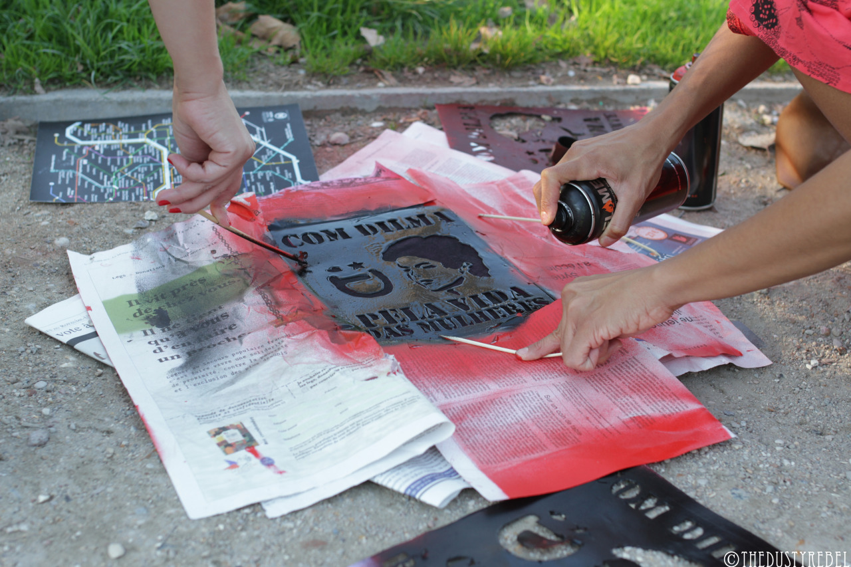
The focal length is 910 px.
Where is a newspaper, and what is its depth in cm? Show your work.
Pixel: (488, 305)
Edge pixels: (304, 189), (665, 458)
Size in pixels = sqrt((665 - 304)^2 + (458 - 189)^2) = 450 px
Physical size: about 47.7 cm
Distance = focal length * physical size / size in pixels = 910 * 47.7 / 450 = 96.5 cm
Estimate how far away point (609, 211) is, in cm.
92.2
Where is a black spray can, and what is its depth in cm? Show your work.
Pixel: (699, 151)
Edge pixels: (695, 54), (705, 207)
Size in pixels = sqrt((705 - 695)^2 + (207 - 54)^2) = 153 px
Physical size: about 20.6 cm
Distance = focal length * physical size / size in pixels = 910 * 20.6 / 153 = 122.5 cm
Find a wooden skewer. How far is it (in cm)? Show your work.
Pixel: (491, 345)
Edge pixels: (439, 336), (560, 356)
Size in pixels = sqrt((560 - 439)^2 + (356 - 336)^2) = 123 px
Physical size: about 12.4 cm
Distance = focal length * physical size / size in pixels = 910 * 12.4 / 123 = 91.7 cm
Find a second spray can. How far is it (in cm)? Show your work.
Pixel: (602, 203)
Edge pixels: (550, 225), (687, 181)
Size in pixels = sqrt((687 - 550)^2 + (225 - 181)^2) = 144 px
Physical size: about 14.8 cm
Distance = focal length * physical size / size in pixels = 910 * 14.8 / 144 = 93.5 cm
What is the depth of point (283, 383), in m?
0.868
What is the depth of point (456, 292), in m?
1.011
